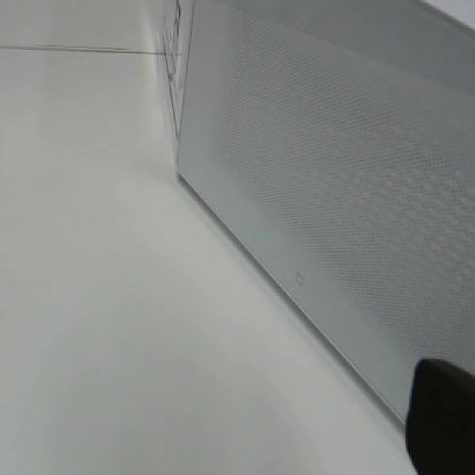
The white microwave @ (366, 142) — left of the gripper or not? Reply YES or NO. NO.
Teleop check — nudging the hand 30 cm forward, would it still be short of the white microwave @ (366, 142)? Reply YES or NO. NO.
